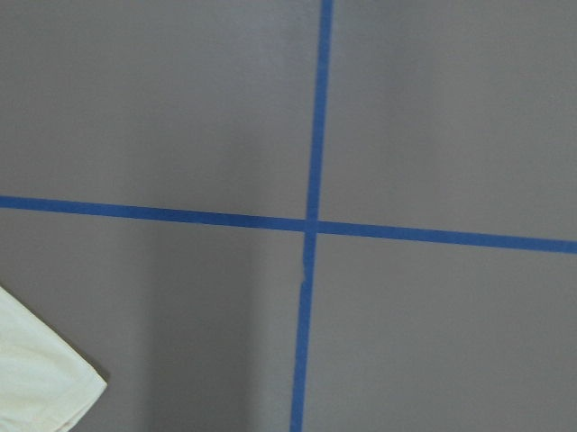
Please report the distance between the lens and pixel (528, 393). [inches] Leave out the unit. 13.0
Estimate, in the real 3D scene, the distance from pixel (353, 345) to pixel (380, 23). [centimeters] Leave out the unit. 26.2
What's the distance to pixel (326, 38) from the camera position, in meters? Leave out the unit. 0.341
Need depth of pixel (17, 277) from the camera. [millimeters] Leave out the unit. 343
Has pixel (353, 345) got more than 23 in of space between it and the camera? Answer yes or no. no
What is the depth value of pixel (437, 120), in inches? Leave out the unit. 13.3
